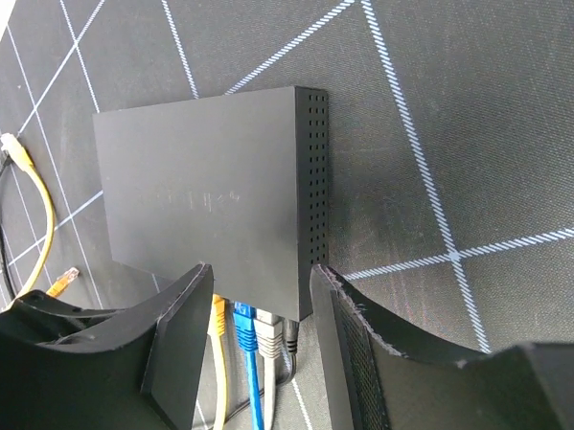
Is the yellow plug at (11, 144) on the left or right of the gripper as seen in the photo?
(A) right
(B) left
(B)

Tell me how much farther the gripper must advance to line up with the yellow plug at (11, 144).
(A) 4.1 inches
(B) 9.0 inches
(B)

